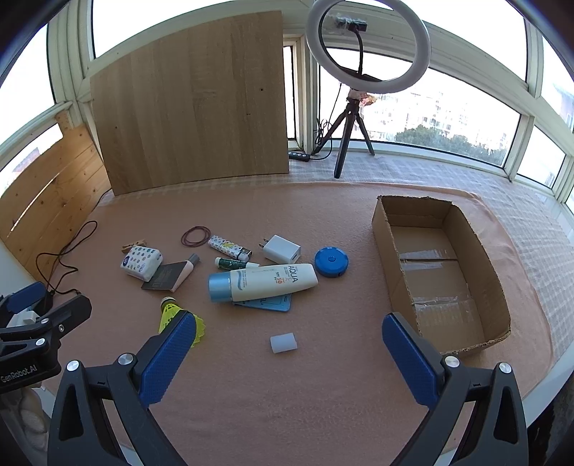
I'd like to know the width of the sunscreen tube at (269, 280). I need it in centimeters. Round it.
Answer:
Roughly 4 cm
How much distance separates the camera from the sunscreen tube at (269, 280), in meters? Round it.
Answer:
Roughly 0.28 m
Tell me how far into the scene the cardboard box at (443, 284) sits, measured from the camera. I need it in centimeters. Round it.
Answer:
Roughly 28 cm
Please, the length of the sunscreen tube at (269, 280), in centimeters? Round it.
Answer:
Roughly 14 cm
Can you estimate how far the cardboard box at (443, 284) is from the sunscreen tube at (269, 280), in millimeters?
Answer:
Roughly 269 mm
